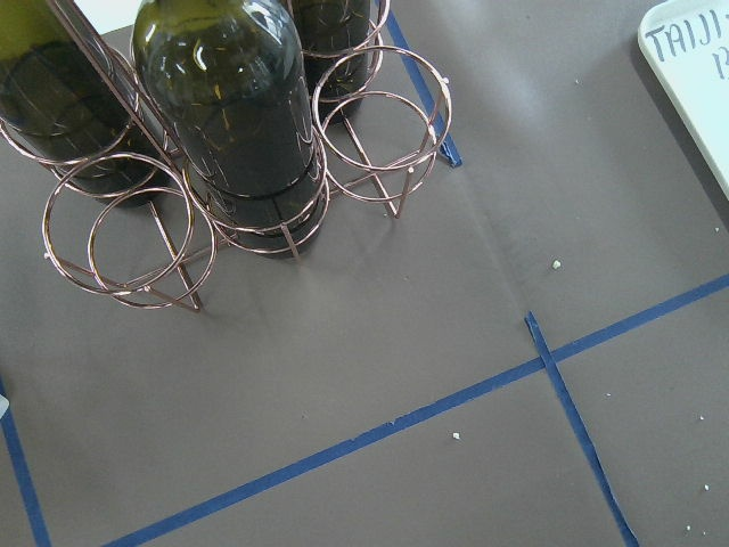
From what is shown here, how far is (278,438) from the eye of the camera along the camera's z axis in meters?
0.402

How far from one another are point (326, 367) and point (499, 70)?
0.988 ft

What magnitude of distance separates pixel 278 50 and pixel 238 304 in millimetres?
236

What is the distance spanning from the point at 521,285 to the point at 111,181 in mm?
325

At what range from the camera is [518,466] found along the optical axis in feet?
1.337

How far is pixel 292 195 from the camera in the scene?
0.328 m

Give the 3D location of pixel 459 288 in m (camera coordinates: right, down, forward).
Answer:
(0.077, 0.010, 0.432)

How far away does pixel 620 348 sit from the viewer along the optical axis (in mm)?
429

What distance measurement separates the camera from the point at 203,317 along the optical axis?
1.366 ft

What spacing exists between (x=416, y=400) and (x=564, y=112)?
0.282 meters

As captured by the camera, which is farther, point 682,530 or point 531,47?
point 531,47

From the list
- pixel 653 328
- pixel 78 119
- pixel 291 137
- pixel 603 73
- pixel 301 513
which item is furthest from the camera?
pixel 603 73

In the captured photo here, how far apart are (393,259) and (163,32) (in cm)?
26.1

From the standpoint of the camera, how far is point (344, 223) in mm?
437

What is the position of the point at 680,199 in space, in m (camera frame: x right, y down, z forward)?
(0.272, -0.066, 0.457)

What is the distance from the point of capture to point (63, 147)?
33.4 cm

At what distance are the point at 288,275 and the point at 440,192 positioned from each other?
145 mm

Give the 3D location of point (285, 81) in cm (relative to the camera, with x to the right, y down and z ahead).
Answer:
(-3.6, -8.8, 23.8)

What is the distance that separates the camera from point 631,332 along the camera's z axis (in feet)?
1.419

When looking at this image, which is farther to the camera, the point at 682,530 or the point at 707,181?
the point at 707,181

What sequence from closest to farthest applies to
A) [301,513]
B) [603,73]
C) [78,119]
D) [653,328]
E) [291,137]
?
[291,137] → [78,119] → [301,513] → [653,328] → [603,73]

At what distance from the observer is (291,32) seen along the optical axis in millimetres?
231

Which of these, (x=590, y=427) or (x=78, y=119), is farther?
(x=590, y=427)
